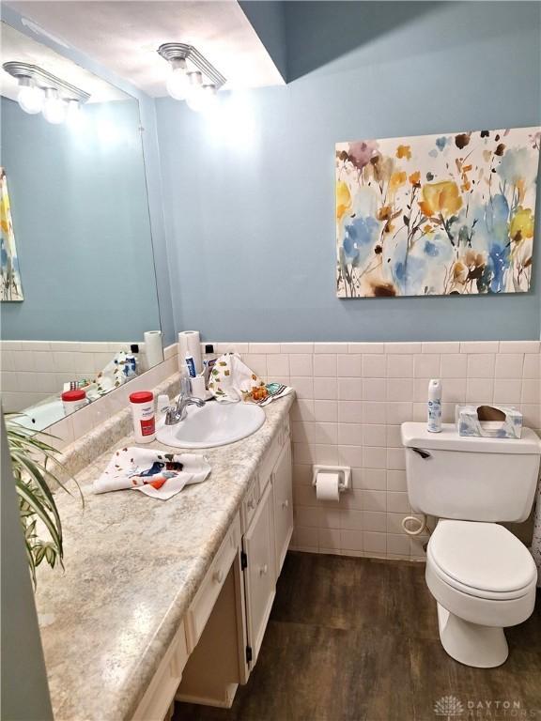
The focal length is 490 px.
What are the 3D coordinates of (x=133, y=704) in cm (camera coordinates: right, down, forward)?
(-22, 55, 79)

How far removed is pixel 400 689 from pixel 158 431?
1.25 m

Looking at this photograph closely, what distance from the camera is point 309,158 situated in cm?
210

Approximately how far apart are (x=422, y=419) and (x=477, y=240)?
801mm

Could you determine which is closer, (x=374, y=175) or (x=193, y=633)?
(x=193, y=633)

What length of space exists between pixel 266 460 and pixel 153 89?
5.29 ft

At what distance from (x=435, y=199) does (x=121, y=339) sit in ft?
4.56

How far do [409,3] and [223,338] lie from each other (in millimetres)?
1558

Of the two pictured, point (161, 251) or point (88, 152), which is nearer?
point (88, 152)

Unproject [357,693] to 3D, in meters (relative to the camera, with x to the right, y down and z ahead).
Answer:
(0.30, 1.16, 1.72)

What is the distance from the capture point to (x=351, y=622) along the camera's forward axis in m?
2.04

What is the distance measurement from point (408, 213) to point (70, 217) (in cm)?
130

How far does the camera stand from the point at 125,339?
1983 millimetres

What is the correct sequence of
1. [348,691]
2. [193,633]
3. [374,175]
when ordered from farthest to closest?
[374,175] → [348,691] → [193,633]

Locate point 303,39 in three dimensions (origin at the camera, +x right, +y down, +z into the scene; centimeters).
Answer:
(14, -131, 201)

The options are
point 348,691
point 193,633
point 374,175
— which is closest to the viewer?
point 193,633

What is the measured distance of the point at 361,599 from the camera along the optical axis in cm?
216

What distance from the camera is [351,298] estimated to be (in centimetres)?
218

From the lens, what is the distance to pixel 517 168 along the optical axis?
1.92m

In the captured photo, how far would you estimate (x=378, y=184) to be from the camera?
6.70ft

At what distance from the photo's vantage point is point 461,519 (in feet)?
6.81

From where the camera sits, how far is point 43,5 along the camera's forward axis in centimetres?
138

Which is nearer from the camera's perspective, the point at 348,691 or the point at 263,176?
the point at 348,691
